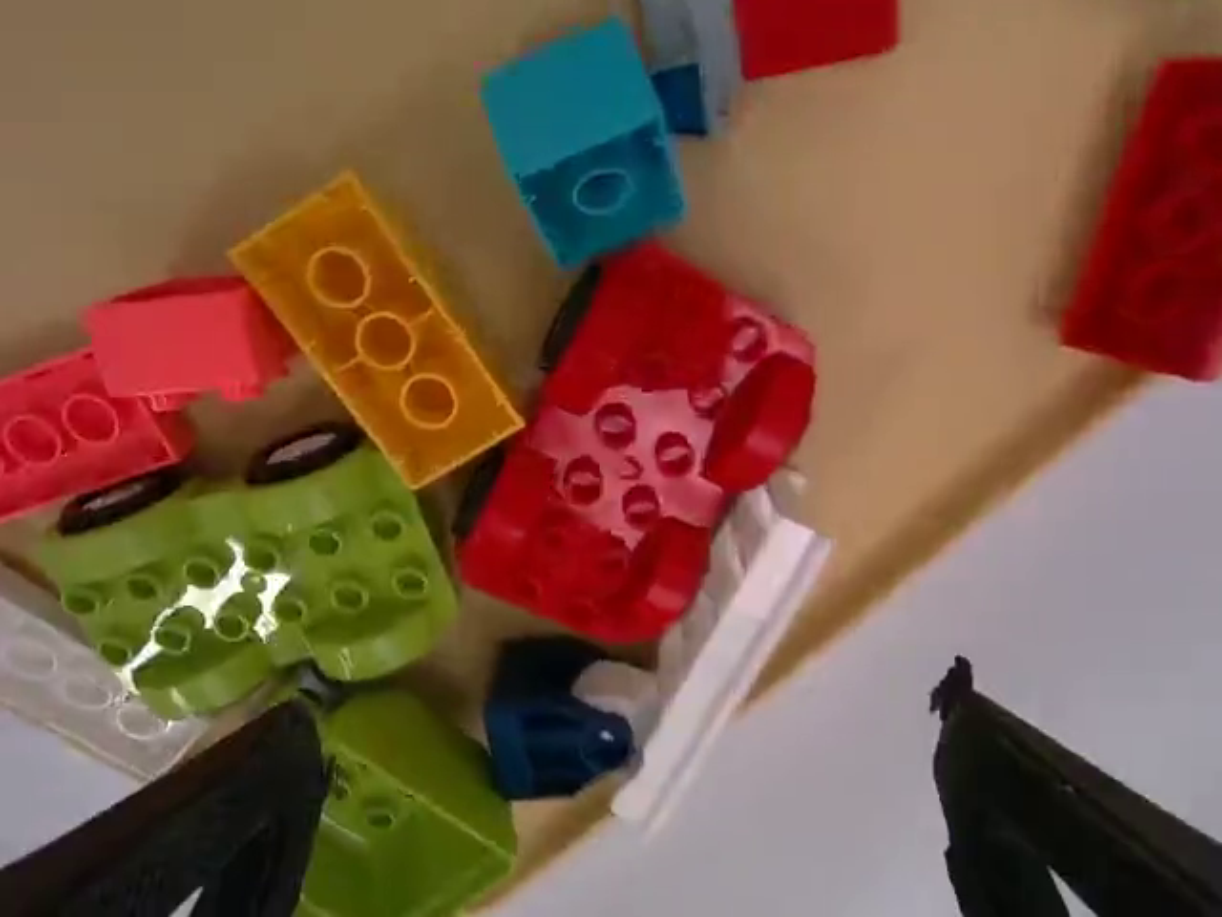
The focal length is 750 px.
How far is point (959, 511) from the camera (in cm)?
21.4
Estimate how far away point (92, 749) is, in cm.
21.6
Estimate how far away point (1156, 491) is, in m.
0.220
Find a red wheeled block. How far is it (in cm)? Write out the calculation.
Pixel: (621, 459)
Edge pixels: (558, 624), (733, 292)
Size in the image = sqrt((733 - 558)^2 + (624 - 292)^2) = 375 px
Real size ≈ 9.4 cm
Depth = focal length * real size / size in the image = 750 * 9.4 / 375 = 18.8 cm
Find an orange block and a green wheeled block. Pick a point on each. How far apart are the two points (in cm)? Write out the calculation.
Orange block: at (382, 335), depth ≈ 16.6 cm
Green wheeled block: at (251, 575), depth ≈ 18.5 cm
Gap across the image ≈ 6.9 cm
Depth gap = 18.5 - 16.6 = 1.9 cm
Distance = sqrt(gap across the image^2 + depth gap^2) = sqrt(6.9^2 + 1.9^2) = 7.2 cm
